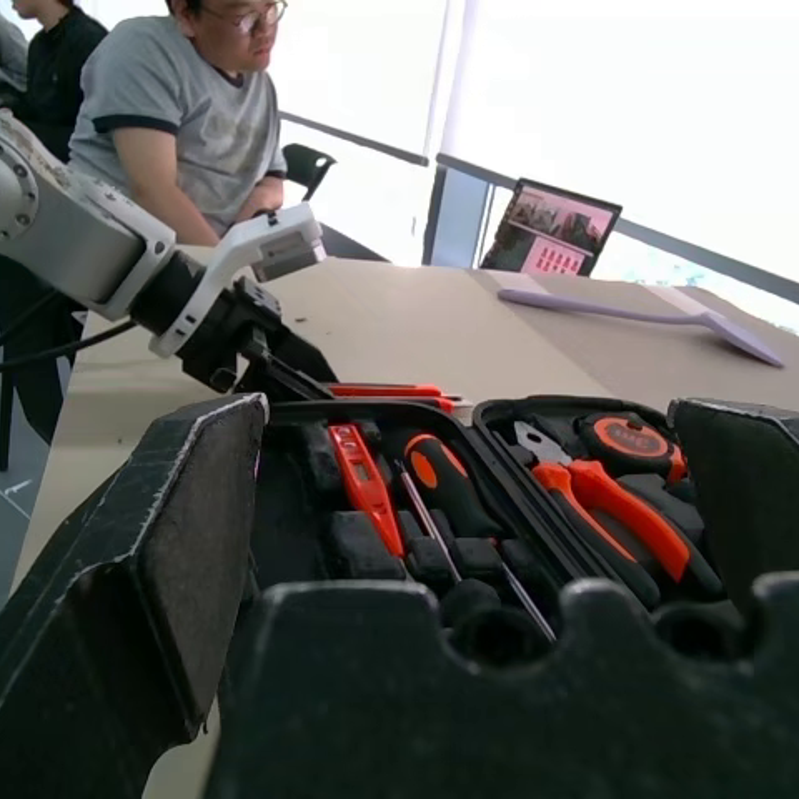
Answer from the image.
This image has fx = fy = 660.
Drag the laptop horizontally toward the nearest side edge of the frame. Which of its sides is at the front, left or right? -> Right
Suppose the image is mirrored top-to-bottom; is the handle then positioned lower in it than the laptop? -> No
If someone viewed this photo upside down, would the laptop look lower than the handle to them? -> Yes
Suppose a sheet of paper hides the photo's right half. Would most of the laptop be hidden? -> Yes
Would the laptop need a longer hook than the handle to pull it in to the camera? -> Yes
